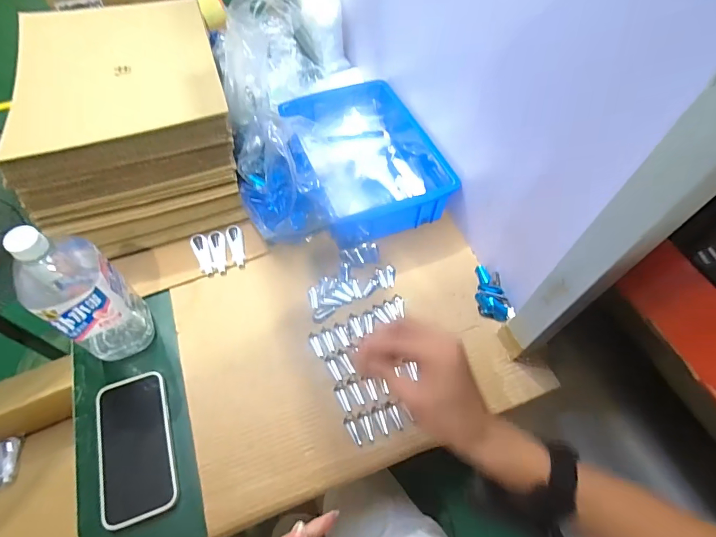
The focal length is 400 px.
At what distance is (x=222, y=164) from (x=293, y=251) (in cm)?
17.5

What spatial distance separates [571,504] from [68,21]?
3.184ft

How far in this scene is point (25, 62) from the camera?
0.621 metres

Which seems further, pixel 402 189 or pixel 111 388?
pixel 402 189

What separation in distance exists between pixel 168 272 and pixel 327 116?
15.99 inches

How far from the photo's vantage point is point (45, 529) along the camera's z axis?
695 mm

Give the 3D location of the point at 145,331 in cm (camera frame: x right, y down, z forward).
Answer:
(-30.0, 8.9, 55.5)

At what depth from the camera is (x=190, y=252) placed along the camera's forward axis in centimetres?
64.9

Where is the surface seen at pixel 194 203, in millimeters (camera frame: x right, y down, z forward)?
(-269, -106, 648)

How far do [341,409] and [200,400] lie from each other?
0.189 m

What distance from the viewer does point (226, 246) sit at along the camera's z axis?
65.0cm

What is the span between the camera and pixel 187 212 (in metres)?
0.651

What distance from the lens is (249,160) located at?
62.4 cm

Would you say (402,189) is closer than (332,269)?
No

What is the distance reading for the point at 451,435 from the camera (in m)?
0.328

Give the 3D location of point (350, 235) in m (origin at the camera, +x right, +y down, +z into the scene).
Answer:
(-0.013, -0.052, 0.651)

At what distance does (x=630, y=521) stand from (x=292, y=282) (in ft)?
1.540

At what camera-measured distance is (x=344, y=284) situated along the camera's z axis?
0.621 m

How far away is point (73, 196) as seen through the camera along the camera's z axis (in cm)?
56.3

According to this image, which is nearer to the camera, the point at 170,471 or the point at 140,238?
the point at 170,471

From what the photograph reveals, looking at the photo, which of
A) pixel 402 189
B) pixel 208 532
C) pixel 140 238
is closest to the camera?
pixel 208 532

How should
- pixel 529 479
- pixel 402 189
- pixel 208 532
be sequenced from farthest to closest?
1. pixel 402 189
2. pixel 208 532
3. pixel 529 479

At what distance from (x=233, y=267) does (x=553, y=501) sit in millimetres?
506
